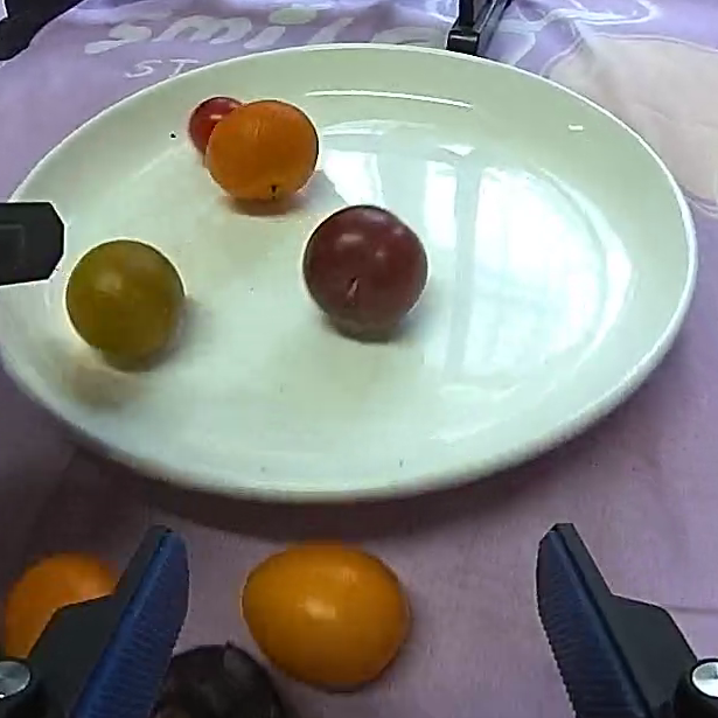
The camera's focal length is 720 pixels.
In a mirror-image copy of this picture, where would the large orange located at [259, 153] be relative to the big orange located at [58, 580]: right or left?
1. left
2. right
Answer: 1
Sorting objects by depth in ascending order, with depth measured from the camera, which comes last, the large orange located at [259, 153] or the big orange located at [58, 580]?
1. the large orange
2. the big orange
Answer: 1
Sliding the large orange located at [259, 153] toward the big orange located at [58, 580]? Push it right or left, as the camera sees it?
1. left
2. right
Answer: 1
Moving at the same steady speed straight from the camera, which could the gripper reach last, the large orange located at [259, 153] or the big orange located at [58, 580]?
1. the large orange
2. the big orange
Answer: 1
